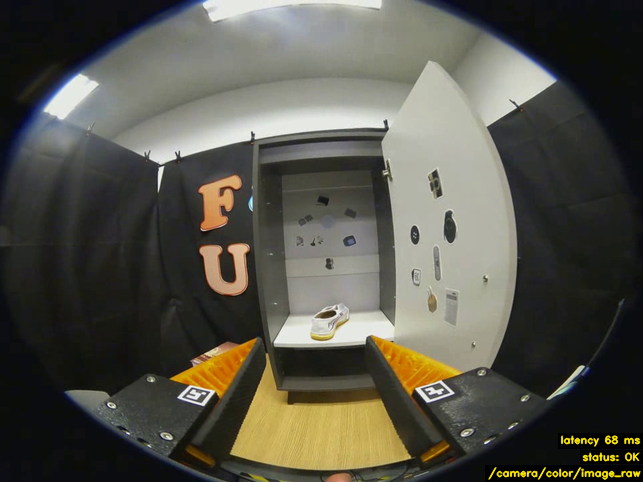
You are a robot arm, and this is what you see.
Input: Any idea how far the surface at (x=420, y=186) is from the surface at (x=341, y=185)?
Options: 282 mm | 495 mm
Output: 495 mm
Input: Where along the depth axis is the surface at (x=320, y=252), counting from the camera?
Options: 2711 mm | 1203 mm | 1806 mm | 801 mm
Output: 801 mm
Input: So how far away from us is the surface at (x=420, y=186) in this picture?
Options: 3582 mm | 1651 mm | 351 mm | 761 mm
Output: 351 mm
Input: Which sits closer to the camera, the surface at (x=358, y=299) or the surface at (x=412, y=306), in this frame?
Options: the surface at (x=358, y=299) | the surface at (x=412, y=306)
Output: the surface at (x=412, y=306)
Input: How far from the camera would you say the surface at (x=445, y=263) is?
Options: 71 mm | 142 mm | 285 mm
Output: 285 mm
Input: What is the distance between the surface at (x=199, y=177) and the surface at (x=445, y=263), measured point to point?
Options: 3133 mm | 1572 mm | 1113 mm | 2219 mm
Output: 1113 mm
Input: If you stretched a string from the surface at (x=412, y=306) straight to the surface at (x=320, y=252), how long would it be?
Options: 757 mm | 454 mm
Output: 454 mm
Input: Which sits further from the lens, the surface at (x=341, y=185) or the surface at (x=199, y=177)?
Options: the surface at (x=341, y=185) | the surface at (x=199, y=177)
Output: the surface at (x=199, y=177)
